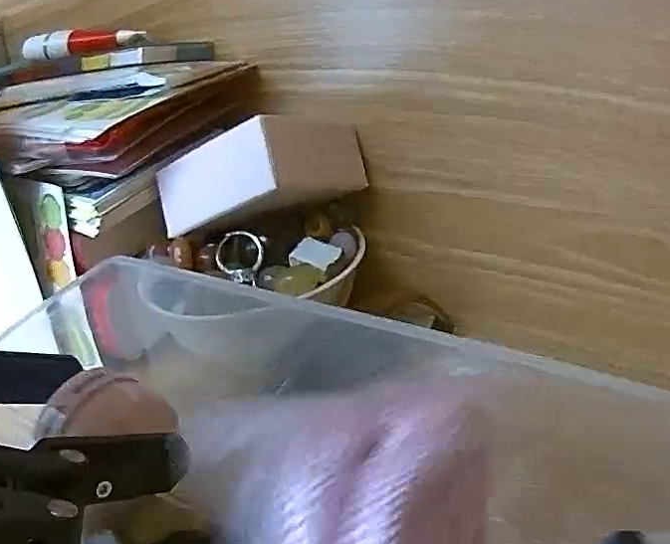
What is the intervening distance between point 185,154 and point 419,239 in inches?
4.85

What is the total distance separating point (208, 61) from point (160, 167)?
0.220ft

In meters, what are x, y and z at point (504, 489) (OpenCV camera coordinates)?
(0.057, 0.074, 0.196)

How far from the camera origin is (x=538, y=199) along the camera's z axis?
27.0cm

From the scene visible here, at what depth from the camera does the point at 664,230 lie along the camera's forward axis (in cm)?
24.3

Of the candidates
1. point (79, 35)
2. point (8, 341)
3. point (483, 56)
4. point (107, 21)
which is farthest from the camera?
point (107, 21)

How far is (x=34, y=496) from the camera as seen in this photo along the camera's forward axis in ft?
0.379

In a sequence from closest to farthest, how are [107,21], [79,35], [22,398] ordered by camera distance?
[22,398] < [79,35] < [107,21]

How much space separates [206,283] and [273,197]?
4.7 centimetres

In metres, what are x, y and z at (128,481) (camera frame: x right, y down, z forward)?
(-0.057, 0.053, 0.153)

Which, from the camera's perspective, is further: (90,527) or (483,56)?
(483,56)

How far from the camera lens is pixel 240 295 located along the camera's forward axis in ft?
0.742

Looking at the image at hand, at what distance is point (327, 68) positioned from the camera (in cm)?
29.8

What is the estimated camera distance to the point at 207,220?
0.900 feet

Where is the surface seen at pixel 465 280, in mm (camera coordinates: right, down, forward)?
(65, 4, 307)

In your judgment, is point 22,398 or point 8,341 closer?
point 22,398

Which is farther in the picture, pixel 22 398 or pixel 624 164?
pixel 624 164

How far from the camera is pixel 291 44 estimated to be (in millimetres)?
302

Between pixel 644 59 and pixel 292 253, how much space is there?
0.173m

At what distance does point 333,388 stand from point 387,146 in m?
0.131

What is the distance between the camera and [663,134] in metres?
0.227

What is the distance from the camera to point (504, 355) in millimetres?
173

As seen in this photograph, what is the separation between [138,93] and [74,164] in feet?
0.141
